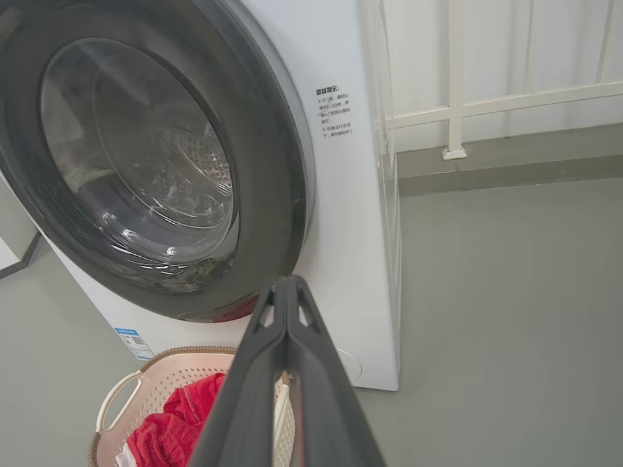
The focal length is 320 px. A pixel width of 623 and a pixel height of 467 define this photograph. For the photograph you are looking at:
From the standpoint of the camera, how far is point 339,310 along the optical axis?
0.426 metres

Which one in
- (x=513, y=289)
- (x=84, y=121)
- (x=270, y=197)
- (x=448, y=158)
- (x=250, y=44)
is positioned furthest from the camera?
(x=448, y=158)

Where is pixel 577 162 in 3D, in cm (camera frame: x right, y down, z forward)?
(71.0, -19.1, 90.3)

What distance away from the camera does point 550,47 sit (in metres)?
0.848

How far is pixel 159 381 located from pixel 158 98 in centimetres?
45.2

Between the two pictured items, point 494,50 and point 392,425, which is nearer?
point 392,425

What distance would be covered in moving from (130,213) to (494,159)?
3.189 ft

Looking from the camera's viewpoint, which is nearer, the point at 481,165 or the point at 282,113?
the point at 282,113

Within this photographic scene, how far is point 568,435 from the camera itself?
43.2cm

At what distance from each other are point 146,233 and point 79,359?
523 millimetres

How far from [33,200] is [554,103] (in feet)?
3.982

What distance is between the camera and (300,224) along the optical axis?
312mm

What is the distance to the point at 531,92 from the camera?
91.0 cm

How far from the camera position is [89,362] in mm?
709

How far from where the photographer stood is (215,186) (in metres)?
0.410

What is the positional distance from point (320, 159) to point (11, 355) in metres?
1.079

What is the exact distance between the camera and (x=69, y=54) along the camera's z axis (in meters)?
0.308

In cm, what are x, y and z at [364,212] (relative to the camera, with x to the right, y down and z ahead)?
(5.5, -2.2, 34.0)

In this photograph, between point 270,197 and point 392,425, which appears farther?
point 392,425

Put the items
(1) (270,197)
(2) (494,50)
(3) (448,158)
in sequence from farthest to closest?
(3) (448,158) > (2) (494,50) > (1) (270,197)

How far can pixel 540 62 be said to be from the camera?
871mm

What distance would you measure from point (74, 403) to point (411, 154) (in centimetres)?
114.6

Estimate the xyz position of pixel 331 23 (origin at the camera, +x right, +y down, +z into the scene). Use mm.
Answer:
(17, -169, 254)
